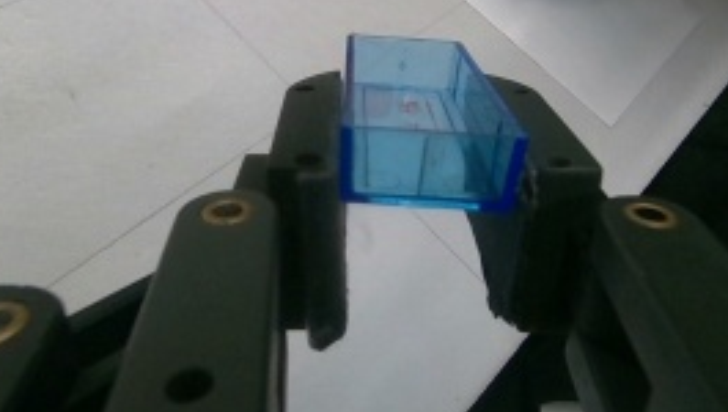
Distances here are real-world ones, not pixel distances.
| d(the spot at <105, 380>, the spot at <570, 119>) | 0.216 meters. |
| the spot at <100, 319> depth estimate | 0.074 meters. |
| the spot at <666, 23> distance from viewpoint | 0.289 meters. |
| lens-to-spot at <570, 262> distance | 0.093 meters. |
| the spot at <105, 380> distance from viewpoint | 0.068 meters. |
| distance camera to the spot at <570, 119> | 0.243 meters. |
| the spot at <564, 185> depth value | 0.088 meters. |
